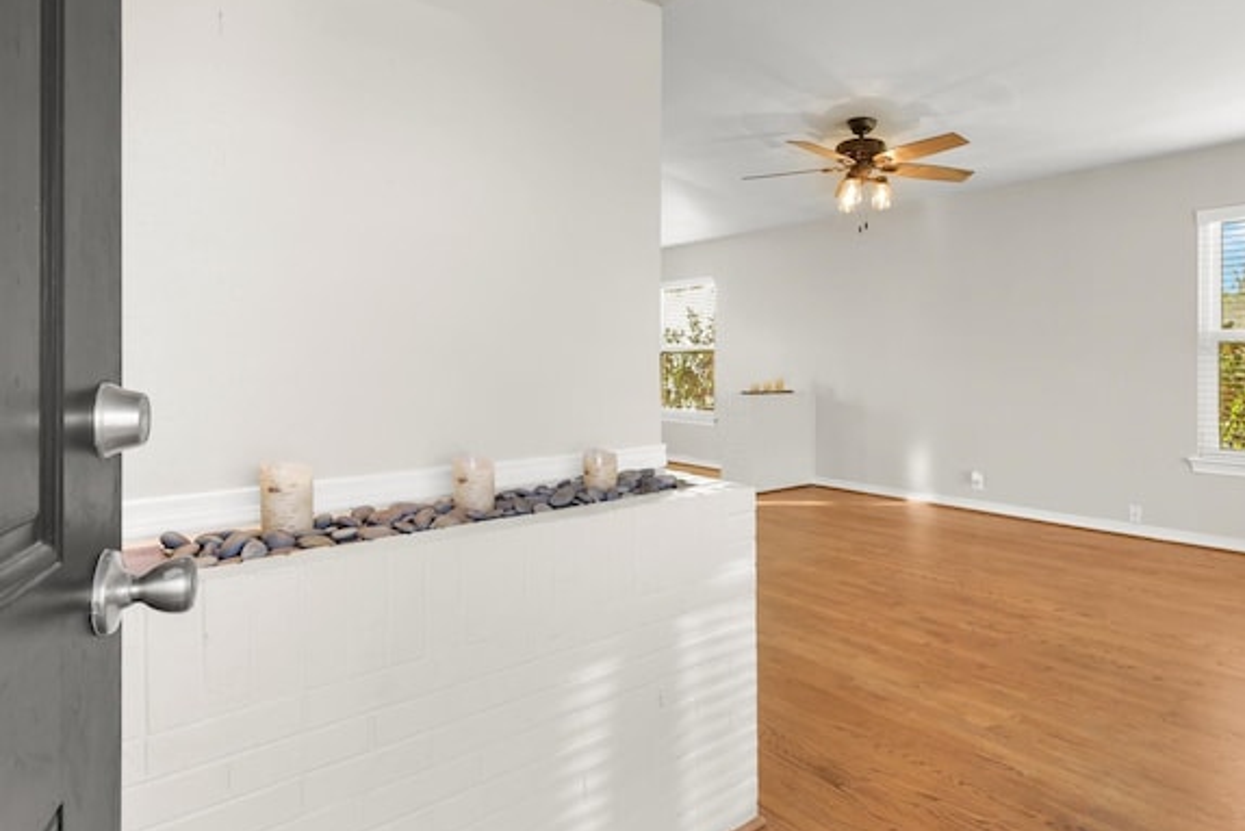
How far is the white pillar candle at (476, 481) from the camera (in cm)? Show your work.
Endpoints: (473, 455), (473, 513)
True span ≈ 14.5 cm
Span in pixels = 513 - 455 = 58 px
Focal length ≈ 730 px
Distance = focal length × true span / span in pixels = 730 × 14.5 / 58 = 182.5 cm
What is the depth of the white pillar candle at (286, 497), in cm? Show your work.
Endpoints: (286, 462), (286, 533)
True span ≈ 15.4 cm
Span in pixels = 533 - 462 = 71 px
Distance = focal length × true span / span in pixels = 730 × 15.4 / 71 = 158.3 cm
